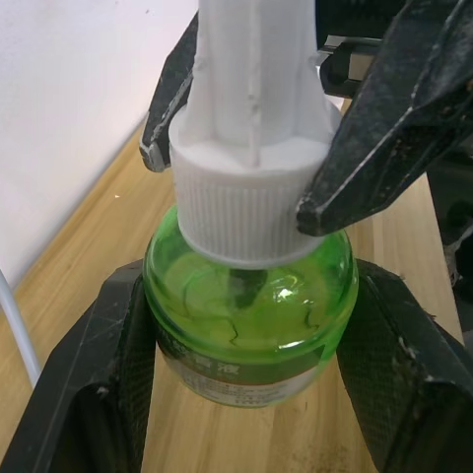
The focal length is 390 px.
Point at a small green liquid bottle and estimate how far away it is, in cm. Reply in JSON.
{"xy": [249, 314], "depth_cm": 6.5}
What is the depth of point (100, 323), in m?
0.07
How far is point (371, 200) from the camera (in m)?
0.06
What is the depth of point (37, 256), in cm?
28.6
